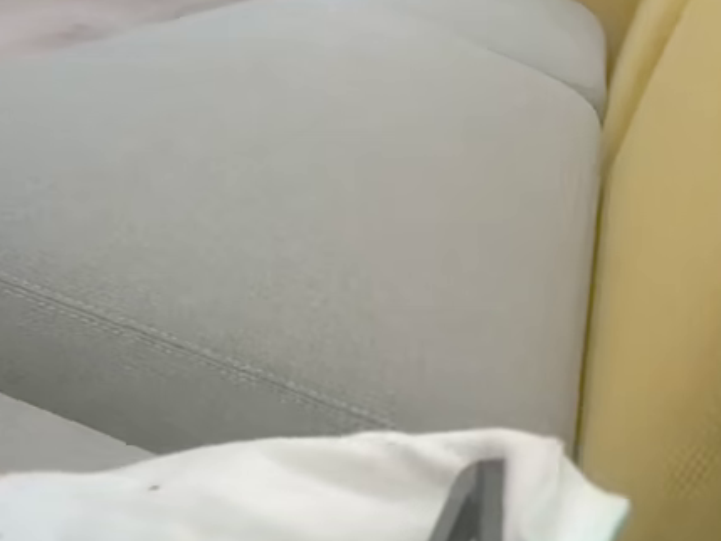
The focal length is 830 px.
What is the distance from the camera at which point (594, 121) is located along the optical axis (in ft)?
4.377

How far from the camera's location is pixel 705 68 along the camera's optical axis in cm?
81.1

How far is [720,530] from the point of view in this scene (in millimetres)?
394

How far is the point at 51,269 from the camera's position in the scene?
531mm

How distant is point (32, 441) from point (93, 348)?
0.143 m

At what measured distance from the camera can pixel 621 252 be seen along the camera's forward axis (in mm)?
788

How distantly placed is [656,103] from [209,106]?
0.597 m

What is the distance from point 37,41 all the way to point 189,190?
1.466m

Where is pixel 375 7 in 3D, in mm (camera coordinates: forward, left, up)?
(1411, -31, 408)

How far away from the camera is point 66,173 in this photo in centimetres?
60.3

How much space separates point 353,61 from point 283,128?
301mm

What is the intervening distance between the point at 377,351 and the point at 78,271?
0.595 ft

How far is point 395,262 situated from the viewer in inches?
24.27

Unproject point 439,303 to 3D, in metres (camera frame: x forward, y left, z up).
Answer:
(0.588, -0.055, -0.023)

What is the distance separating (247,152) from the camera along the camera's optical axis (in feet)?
2.285

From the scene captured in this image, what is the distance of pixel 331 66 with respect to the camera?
3.261 ft

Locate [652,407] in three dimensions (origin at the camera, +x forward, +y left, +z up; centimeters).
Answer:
(44.9, -16.5, -7.6)
